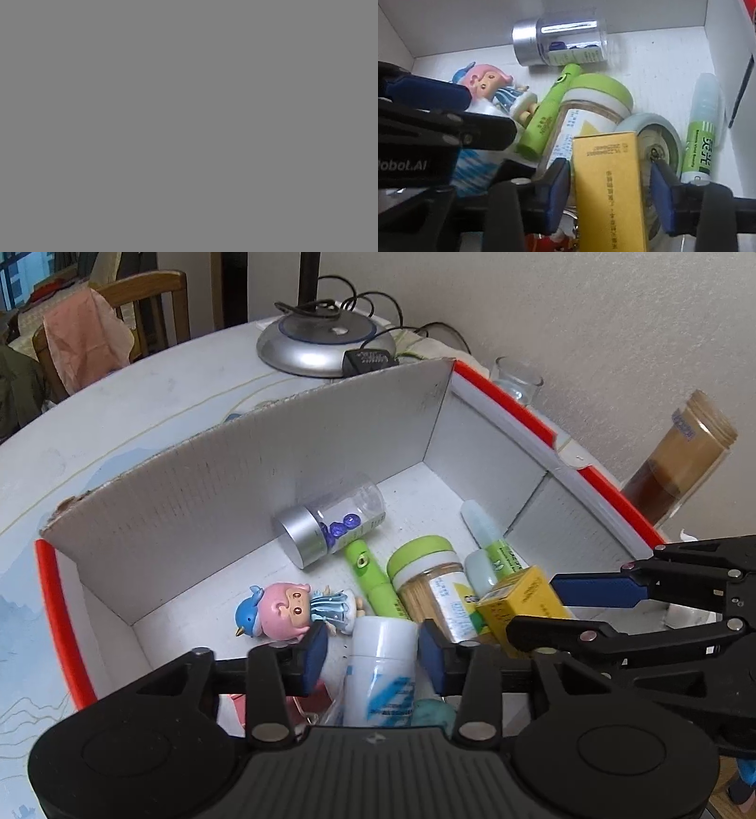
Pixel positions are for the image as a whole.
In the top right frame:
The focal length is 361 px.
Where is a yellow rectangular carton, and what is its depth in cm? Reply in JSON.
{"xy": [610, 198], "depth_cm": 13.8}
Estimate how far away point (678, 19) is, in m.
0.289
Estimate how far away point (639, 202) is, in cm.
13.6
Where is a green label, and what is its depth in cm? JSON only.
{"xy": [704, 126], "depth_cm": 22.8}
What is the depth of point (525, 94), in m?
0.243
